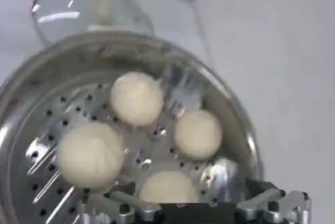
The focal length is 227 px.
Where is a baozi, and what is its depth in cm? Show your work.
Location: (91, 155)
Endpoints: (57, 155), (124, 155)
Size in the image = 124 − 57 = 67 px
Actual size ≈ 7.1 cm
Depth = focal length × actual size / size in the image = 227 × 7.1 / 67 = 24.1 cm
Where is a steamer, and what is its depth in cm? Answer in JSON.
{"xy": [12, 123], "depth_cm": 23.7}
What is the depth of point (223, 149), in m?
0.347
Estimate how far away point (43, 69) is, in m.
0.240
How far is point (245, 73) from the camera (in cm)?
58.8
